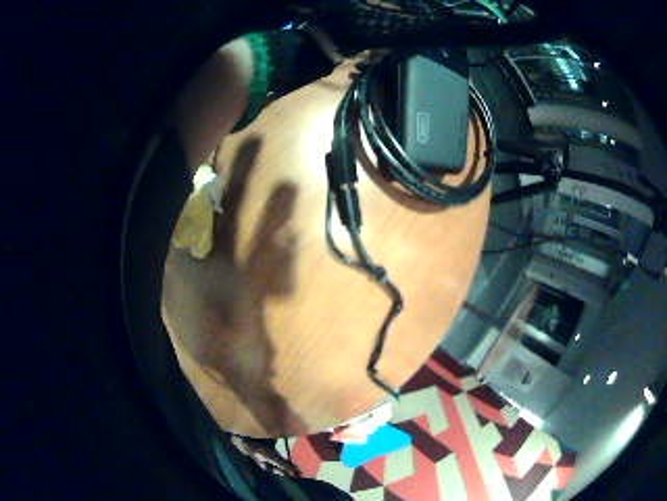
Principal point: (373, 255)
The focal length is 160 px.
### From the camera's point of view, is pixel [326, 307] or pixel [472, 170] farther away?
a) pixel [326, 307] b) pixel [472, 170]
b

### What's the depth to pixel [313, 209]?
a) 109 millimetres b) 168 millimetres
a

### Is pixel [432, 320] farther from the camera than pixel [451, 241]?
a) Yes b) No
a

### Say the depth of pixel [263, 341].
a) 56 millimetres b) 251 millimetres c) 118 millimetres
c

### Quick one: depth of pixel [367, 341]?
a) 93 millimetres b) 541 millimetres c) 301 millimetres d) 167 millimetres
d

